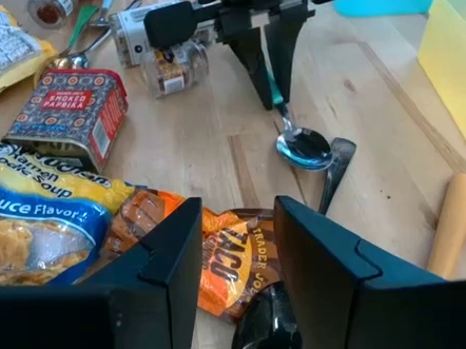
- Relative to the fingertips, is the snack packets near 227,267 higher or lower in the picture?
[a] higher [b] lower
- b
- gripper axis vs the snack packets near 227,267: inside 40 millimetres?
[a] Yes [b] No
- b
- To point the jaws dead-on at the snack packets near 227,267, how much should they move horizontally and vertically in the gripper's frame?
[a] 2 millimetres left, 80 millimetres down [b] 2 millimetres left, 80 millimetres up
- a
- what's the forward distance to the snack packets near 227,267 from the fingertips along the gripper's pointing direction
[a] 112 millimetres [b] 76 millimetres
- b
